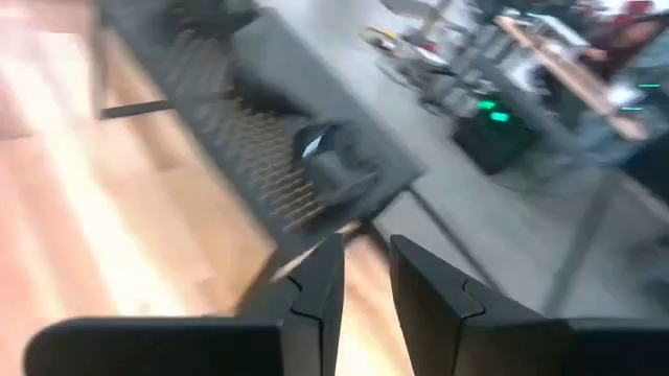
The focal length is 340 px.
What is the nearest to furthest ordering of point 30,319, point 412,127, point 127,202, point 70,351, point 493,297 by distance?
1. point 70,351
2. point 493,297
3. point 30,319
4. point 127,202
5. point 412,127

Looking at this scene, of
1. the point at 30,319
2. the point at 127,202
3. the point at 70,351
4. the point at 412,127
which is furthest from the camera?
the point at 412,127

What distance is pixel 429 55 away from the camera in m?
2.902

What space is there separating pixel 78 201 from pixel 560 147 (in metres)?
3.067

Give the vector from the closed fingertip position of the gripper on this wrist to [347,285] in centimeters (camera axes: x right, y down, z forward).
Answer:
(0.5, 11.2, 35.4)

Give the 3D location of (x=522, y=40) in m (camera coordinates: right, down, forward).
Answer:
(1.407, -1.132, 2.545)

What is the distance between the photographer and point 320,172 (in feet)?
1.124

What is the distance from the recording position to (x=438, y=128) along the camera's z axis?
8.906 ft

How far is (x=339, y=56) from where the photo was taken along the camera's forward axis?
8.850 ft

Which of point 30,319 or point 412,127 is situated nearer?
point 30,319

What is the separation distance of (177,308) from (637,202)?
14.030ft

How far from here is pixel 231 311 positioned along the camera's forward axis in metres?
0.376

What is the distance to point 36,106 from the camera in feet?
1.372

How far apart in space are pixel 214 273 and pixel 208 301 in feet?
0.112

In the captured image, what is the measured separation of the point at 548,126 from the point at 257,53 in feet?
9.000

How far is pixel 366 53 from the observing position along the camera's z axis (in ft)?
9.711

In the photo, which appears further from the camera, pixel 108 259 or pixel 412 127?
pixel 412 127

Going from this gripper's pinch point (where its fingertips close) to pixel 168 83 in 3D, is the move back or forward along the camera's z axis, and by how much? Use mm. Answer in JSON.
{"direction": "forward", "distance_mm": 219}

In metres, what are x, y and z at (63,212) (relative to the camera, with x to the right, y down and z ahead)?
(-0.291, 0.024, 0.359)

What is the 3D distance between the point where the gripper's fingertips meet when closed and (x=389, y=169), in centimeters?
30.6

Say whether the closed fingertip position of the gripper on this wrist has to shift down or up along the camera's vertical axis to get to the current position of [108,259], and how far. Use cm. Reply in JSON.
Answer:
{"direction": "down", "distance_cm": 5.4}

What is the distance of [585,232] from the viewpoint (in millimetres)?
2766

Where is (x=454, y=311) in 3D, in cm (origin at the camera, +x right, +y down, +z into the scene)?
(2.1, 2.2, 6.1)

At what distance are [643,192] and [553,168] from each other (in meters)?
1.165

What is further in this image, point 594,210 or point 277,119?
point 594,210

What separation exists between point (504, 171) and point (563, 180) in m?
0.595

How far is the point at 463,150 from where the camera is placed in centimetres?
263.1
